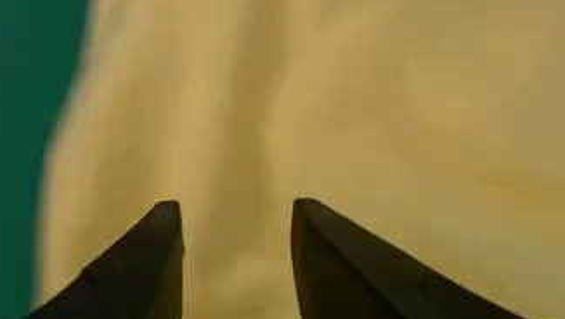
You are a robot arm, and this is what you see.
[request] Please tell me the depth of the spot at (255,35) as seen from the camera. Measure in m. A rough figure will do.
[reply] 0.19 metres
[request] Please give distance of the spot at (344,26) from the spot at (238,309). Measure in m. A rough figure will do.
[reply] 0.10 metres
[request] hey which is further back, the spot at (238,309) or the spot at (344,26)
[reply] the spot at (344,26)
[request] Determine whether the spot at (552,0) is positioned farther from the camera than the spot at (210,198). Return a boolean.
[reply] true
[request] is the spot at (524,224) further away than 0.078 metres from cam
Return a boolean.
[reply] true
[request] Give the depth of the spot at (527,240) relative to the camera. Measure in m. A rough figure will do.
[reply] 0.18 metres
